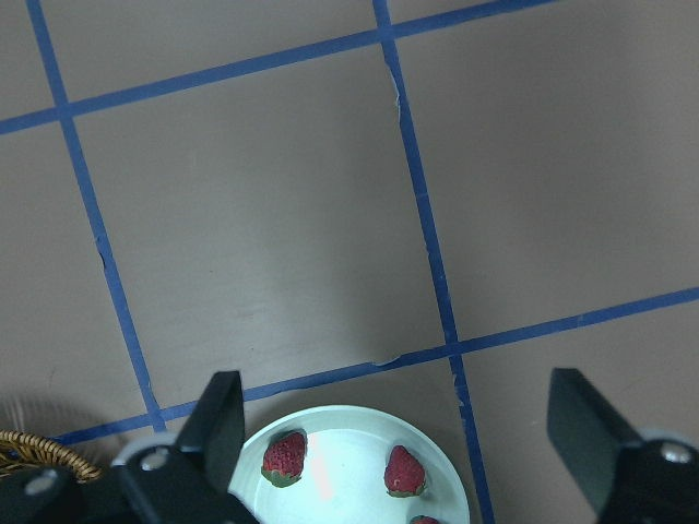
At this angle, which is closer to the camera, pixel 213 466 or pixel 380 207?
pixel 213 466

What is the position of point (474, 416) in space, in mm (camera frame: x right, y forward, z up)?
(91, 400, -122)

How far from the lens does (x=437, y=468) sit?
389 millimetres

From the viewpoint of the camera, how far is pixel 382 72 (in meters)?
0.36

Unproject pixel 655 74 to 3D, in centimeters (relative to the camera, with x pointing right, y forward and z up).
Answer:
(21.4, 36.6, 13.4)

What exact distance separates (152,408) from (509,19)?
393 millimetres

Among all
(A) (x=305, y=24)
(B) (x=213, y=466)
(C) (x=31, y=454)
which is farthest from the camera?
(C) (x=31, y=454)

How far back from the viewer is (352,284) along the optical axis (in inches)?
15.14

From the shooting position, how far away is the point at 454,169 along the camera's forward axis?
374 mm

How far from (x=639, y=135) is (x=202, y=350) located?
0.36 meters

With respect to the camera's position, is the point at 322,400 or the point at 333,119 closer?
the point at 333,119

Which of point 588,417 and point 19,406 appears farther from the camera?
point 19,406

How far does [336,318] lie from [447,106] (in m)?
0.18

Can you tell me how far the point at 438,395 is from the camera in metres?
0.40

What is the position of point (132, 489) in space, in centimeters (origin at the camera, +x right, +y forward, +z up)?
(-4.0, 9.1, -4.1)

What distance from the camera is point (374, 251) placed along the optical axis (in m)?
0.38

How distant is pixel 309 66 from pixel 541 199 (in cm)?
19.4

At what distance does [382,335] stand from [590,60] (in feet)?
0.82

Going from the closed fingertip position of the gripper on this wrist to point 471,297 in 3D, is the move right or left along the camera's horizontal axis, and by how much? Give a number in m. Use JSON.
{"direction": "right", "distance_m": 0.074}

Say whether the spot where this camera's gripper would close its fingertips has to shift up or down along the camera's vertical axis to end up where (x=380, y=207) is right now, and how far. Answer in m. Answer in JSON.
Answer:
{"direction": "up", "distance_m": 0.077}

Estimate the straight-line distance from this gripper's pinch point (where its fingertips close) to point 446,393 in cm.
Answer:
25.3

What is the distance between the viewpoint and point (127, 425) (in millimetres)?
399

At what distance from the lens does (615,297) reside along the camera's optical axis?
387 millimetres

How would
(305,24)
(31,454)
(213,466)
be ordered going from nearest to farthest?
1. (213,466)
2. (305,24)
3. (31,454)

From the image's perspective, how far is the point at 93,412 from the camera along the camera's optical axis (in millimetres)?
397

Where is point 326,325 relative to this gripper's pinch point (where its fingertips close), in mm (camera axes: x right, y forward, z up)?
(-36, 230, -11)

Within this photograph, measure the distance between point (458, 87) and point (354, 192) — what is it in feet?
0.35
